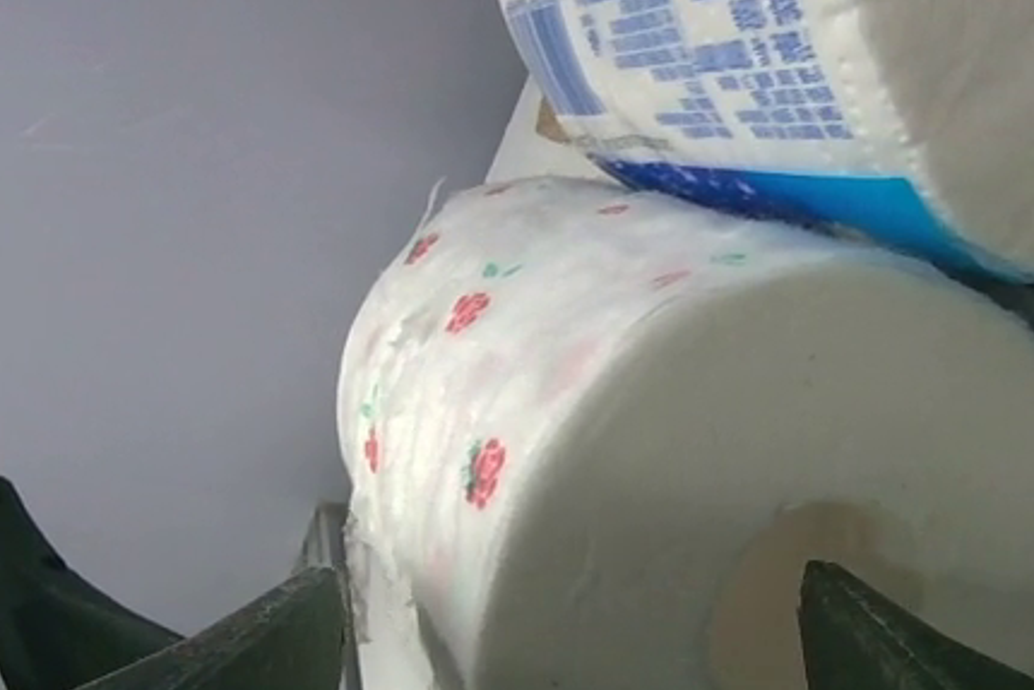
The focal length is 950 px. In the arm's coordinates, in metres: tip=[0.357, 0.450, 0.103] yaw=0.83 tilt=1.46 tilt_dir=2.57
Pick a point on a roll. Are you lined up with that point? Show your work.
Roll: pixel (626, 405)
Where the gripper would land if lowered straight down: (569, 584)
Offset right in the picture ~ 0.039 m
Offset up in the picture ~ 0.007 m
Picture right, in the arm's axes = (cos(yaw), sin(yaw)) = (cos(0.83), sin(0.83)) = (0.675, 0.738)
Picture up, in the arm's axes = (-sin(yaw), cos(yaw)) = (-0.738, 0.675)
Move = offset right * picture right + offset up * picture up = 0.039 * (0.675, 0.738) + 0.007 * (-0.738, 0.675) = (0.021, 0.034) m
New position = tip + move = (0.357, 0.450) + (0.021, 0.034) = (0.378, 0.484) m
Distance to move = sqrt(0.021**2 + 0.034**2) = 0.040 m
Lined up (within 0.02 m)? 0.040 >= 0.02, so no
